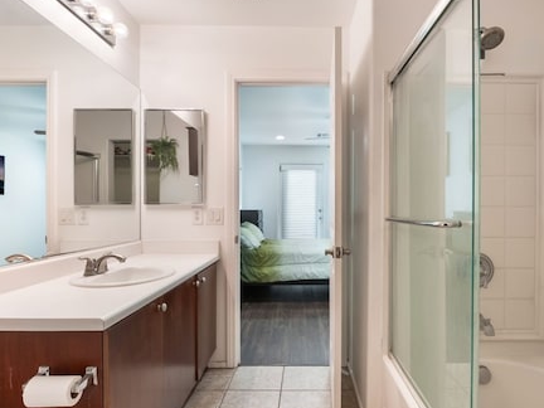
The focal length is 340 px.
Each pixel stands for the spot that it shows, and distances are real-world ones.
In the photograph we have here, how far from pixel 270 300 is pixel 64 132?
294cm

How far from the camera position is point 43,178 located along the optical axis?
1.64 m

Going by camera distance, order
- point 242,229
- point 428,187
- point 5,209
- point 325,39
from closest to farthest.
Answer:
1. point 428,187
2. point 5,209
3. point 325,39
4. point 242,229

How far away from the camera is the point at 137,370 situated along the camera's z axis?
128cm

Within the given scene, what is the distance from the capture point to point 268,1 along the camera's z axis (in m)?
2.18

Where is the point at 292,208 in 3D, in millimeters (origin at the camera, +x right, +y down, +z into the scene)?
(458, 105, 6891)

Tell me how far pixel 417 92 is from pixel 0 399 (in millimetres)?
1765

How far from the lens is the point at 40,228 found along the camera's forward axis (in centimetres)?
163

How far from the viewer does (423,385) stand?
1.22 meters

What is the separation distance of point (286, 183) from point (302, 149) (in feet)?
2.48

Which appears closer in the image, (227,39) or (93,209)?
(93,209)

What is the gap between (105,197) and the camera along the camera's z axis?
7.07ft

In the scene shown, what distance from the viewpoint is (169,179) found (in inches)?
97.8

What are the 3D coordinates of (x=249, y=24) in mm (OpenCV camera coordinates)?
(-131, -1220, 2453)

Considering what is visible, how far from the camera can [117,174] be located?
7.53 ft

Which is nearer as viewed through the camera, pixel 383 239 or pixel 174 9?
pixel 383 239

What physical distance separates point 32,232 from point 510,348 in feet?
7.59

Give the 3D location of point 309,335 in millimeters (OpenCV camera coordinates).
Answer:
(340, 1162, 2940)

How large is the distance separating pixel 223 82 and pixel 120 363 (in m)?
1.90

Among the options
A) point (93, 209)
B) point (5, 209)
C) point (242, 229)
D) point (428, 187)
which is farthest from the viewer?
point (242, 229)

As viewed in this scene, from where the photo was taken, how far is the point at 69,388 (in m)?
0.98

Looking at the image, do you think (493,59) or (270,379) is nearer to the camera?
(493,59)

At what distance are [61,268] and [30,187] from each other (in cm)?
41
